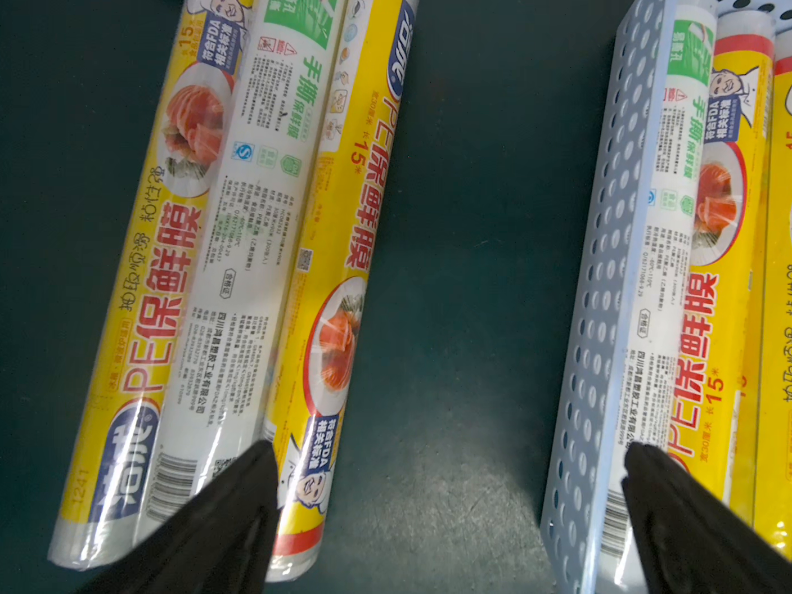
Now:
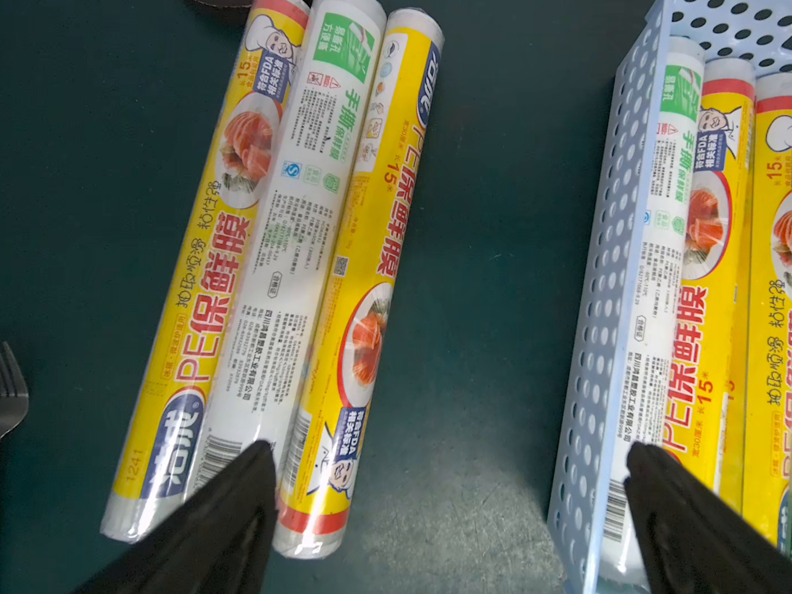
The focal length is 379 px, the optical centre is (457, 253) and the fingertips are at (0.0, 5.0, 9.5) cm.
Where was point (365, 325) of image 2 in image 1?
[334, 326]
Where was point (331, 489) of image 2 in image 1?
[300, 506]
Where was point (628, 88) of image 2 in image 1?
[630, 47]
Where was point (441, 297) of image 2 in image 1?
[422, 290]
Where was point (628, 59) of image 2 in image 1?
[631, 15]
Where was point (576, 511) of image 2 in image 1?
[570, 525]
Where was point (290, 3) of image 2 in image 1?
out of view
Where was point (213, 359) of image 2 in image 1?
[166, 367]
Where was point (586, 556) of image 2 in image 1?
[581, 572]
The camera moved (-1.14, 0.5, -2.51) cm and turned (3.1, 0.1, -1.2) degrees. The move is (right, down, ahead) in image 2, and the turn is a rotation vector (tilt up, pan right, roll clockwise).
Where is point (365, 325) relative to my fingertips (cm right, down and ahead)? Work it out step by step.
In image 1: (334, 326)
Lens distortion: small
Without the rotation = (334, 326) rotated by (-3.1, -0.1, 1.2) degrees = (330, 345)
Parallax in x = 330 - 365 = -35 px
Pixels from centre = 330 - 457 = -127 px
Depth = (focal length * move right - pixels from centre * move ahead) / parallax = (379 * (-1.14) - (-127) * (-2.51)) / (-35) = (-432.06 - 318.77) / (-35) = -750.83 / (-35) = 21.5 cm
Right of the camera: about -5.2 cm
Down from the camera: about 3.8 cm
Offset = (right, down, depth) - fingertips = (-5.2, 3.8, 21.5) - (0.0, 5.0, 9.5) = (-5.2, -1.2, 12.0) cm
Between the fingers? no
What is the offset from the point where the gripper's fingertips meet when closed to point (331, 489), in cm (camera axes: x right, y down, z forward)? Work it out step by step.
In image 1: (300, 506)
Lens distortion: small
Without the rotation = (300, 506) rotated by (-3.1, -0.1, 1.2) degrees = (287, 533)
Parallax in x = 287 - 331 = -44 px
Pixels from centre = 287 - 457 = -170 px
Depth = (focal length * move right - pixels from centre * move ahead) / parallax = (379 * (-1.14) - (-170) * (-2.51)) / (-44) = (-432.06 - 426.7) / (-44) = -858.76 / (-44) = 19.5 cm
Right of the camera: about -6.5 cm
Down from the camera: about 11.4 cm
Offset = (right, down, depth) - fingertips = (-6.5, 11.4, 19.5) - (0.0, 5.0, 9.5) = (-6.5, 6.4, 10.0) cm
Between the fingers? no
